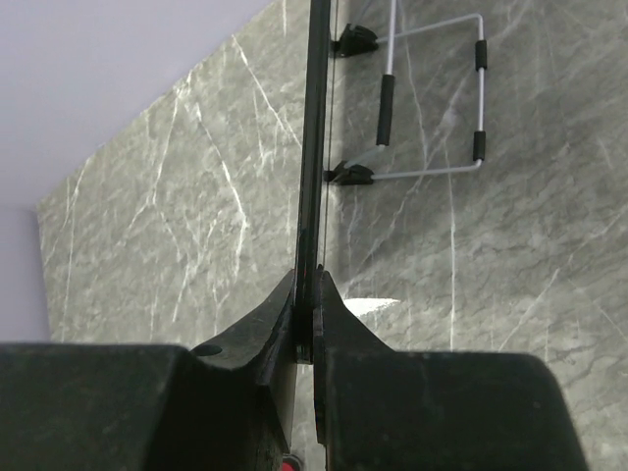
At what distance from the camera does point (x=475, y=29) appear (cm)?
37 cm
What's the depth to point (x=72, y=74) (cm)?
52 cm
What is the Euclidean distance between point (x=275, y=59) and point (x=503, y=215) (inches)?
13 in
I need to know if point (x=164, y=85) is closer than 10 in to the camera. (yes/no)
No
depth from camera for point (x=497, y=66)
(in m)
0.36 m
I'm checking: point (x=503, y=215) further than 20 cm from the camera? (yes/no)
Yes
